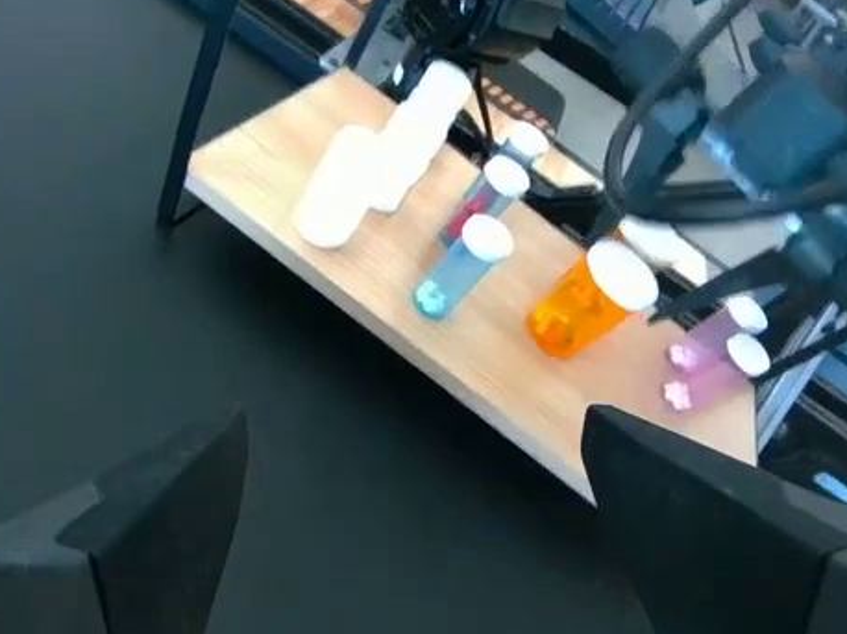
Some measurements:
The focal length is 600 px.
How distant is the pink bottle at pixel 694,390 from the gripper fingertips, in millimetres? Use a full sentence. From the end effector fingertips to the pink bottle at pixel 694,390 it is 346 millimeters.
Is the white cap at pixel 624,276 sitting left or right of the fingertips? Use a full sentence. The white cap at pixel 624,276 lies to the gripper's right.
What depth would a depth sensor at the camera report for the white cap at pixel 624,276, in millimetres? Use a full sentence. Relative to the camera, the white cap at pixel 624,276 sits at a depth of 333 millimeters.
